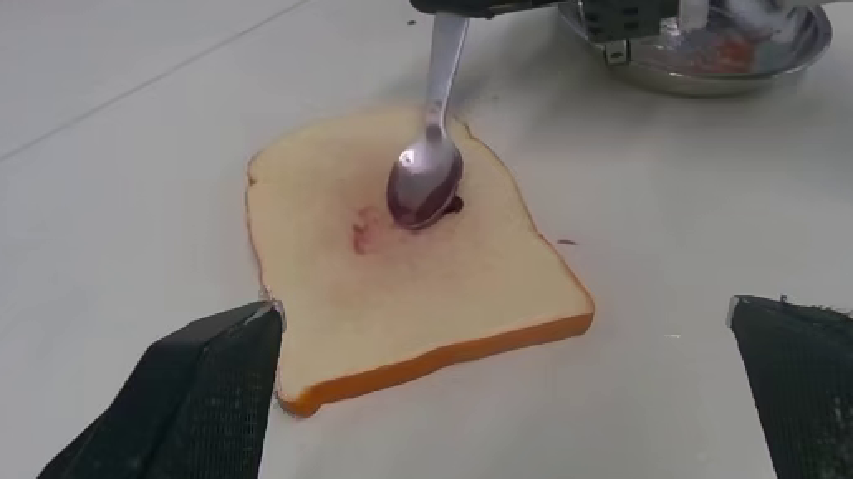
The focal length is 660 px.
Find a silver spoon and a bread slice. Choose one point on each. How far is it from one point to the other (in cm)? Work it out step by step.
Silver spoon: pixel (428, 168), depth ~ 26.1 cm
Bread slice: pixel (386, 304), depth ~ 24.1 cm
Gap across the image ~ 5.5 cm
Depth gap = 26.1 - 24.1 = 2.0 cm
Total distance = sqrt(gap across the image**2 + depth gap**2) = sqrt(5.5**2 + 2.0**2) = 5.9 cm
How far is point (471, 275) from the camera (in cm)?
25.0
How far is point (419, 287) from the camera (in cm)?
24.7
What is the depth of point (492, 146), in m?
0.30
